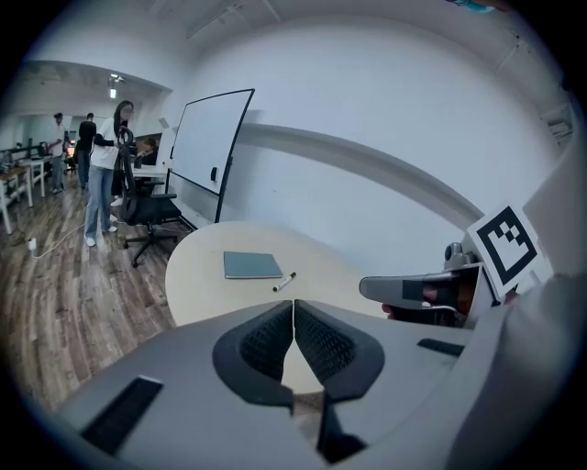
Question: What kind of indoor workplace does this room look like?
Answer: Office

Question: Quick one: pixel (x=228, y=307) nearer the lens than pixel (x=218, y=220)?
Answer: yes

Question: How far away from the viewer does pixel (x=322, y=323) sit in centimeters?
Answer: 7.5

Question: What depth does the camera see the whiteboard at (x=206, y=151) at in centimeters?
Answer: 105.3

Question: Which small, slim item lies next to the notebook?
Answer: A marker pen

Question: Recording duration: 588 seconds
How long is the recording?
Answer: The recording is 588 seconds long.

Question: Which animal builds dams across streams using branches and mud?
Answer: The beaver

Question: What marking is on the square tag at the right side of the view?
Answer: A black-and-white blocky pattern

